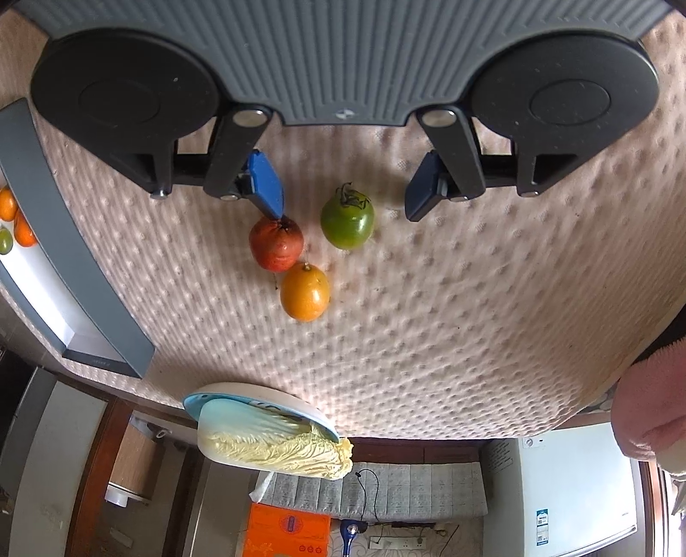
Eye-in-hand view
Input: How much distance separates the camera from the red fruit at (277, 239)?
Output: 16.4 cm
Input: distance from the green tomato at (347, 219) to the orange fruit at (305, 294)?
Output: 5.7 cm
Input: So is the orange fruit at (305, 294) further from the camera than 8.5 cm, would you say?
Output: Yes
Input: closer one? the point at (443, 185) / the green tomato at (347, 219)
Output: The point at (443, 185)
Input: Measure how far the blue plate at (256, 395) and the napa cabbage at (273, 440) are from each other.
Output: 7.4 cm
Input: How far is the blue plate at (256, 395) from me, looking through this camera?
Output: 30.2 cm
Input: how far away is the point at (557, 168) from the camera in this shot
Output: 7.4 cm
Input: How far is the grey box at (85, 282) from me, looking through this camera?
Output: 20.8 cm
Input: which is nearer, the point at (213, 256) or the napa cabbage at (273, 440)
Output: The point at (213, 256)
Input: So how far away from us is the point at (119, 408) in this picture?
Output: 203.3 cm
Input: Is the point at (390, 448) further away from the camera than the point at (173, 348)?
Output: Yes
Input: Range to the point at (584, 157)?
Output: 6.3 cm
